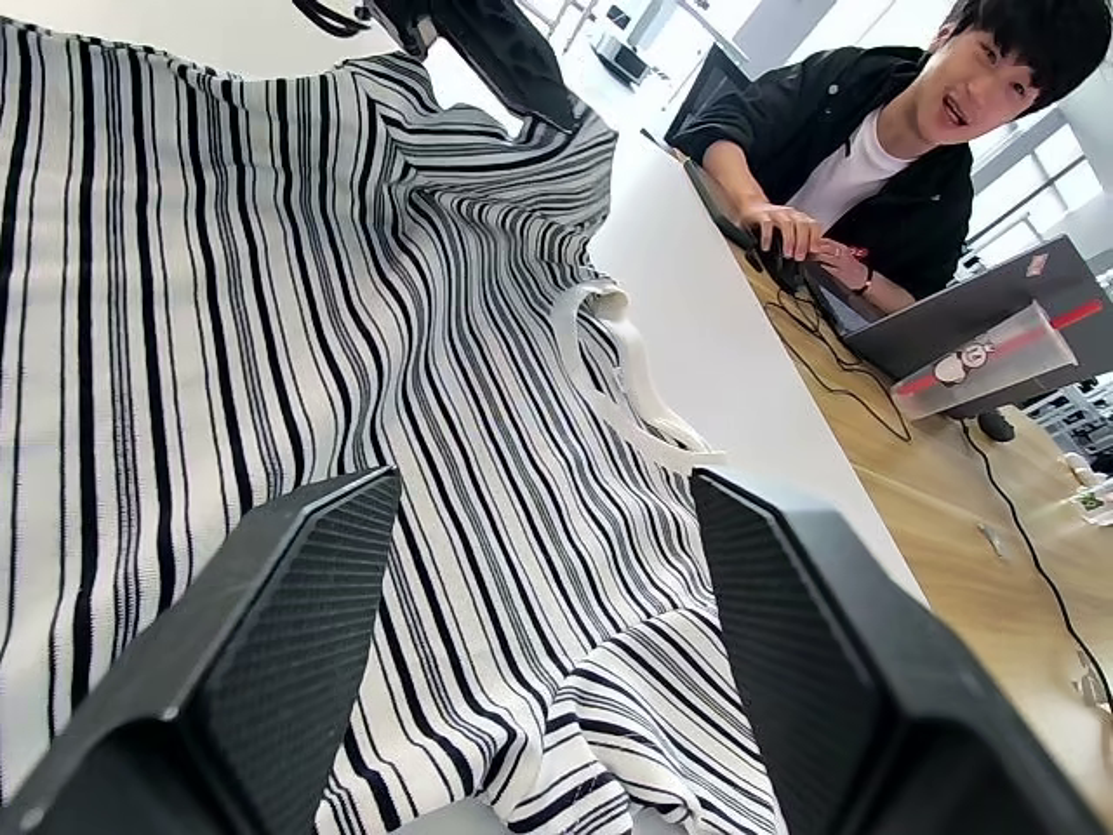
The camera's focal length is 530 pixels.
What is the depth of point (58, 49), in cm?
19.0
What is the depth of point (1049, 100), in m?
0.673
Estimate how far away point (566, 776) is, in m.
0.158
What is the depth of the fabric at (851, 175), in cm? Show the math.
Actual size ~ 9.2 cm
Opposite edges: (831, 155), (872, 195)
Apparent size = sqrt((872 - 831)**2 + (195 - 155)**2) = 57 px
Distance = focal length * actual size / apparent size = 530 * 9.2 / 57 = 85.5 cm
